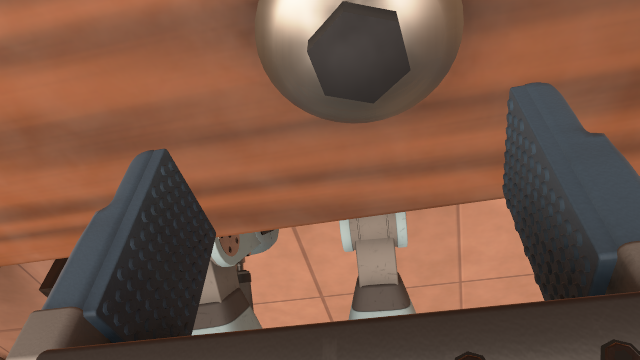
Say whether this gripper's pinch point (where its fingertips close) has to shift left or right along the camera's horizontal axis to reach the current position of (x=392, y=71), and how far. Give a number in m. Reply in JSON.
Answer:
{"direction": "right", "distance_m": 0.027}

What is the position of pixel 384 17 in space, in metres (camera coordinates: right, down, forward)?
(0.027, -0.069, 0.192)

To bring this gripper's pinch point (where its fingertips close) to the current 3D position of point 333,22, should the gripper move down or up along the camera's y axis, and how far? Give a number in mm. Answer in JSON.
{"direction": "up", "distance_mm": 64}

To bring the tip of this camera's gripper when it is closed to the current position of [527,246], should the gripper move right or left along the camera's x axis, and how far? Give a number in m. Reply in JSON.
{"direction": "right", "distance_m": 0.047}

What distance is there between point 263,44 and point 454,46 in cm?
9.2

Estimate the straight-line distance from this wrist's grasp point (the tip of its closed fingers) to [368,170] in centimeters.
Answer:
19.4

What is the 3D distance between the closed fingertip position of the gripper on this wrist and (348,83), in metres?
0.09

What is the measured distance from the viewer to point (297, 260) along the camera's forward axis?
66.41 inches

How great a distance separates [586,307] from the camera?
0.198ft

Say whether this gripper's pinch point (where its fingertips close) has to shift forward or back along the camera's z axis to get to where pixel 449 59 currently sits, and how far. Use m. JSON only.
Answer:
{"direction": "forward", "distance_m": 0.090}

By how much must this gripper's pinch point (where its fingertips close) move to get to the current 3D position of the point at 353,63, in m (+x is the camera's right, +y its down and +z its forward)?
(0.009, -0.049, 0.071)

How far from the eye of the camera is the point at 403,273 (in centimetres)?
172.7

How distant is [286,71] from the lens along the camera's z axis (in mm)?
222

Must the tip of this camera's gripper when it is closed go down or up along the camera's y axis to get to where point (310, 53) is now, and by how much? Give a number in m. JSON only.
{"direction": "up", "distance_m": 0.054}

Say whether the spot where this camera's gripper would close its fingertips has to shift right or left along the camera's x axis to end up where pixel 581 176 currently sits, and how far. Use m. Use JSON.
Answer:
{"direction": "right", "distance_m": 0.043}

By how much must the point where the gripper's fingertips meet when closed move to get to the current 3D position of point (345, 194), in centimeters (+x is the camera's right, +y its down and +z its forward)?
(1.3, 1.4, 20.9)

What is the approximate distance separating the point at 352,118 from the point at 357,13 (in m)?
0.06

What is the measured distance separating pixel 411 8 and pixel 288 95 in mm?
75

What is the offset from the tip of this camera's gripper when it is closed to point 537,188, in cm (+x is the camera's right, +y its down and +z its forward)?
(4.2, 0.5, -3.1)

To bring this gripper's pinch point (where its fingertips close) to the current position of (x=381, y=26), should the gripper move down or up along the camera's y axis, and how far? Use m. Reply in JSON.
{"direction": "up", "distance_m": 0.062}
